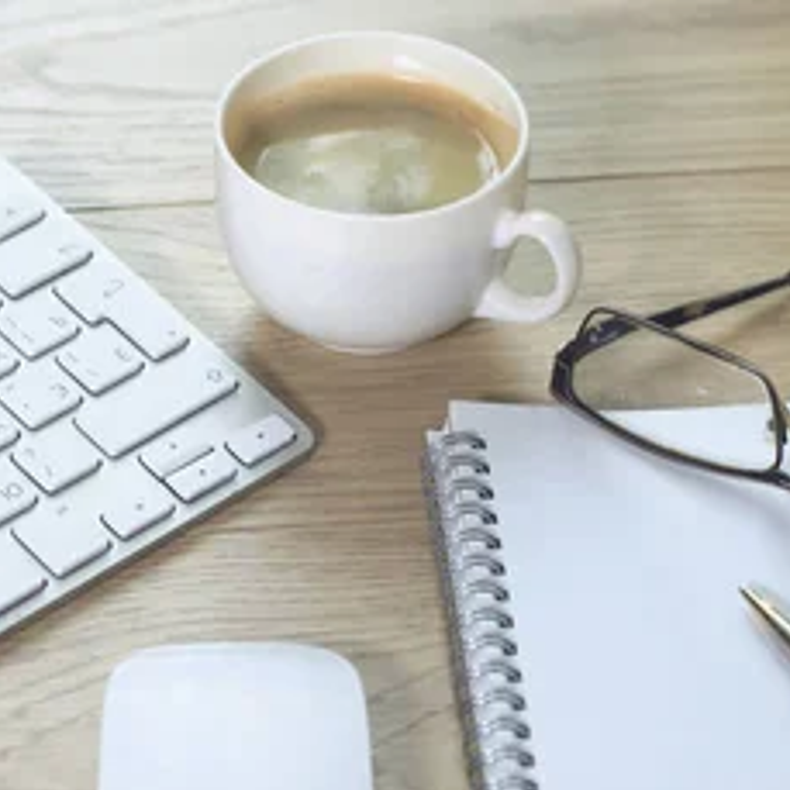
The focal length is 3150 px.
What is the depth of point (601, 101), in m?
0.82
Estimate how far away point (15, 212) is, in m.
0.77
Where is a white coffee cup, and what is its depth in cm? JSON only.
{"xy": [384, 246], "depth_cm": 71.5}
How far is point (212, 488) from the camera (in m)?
0.72
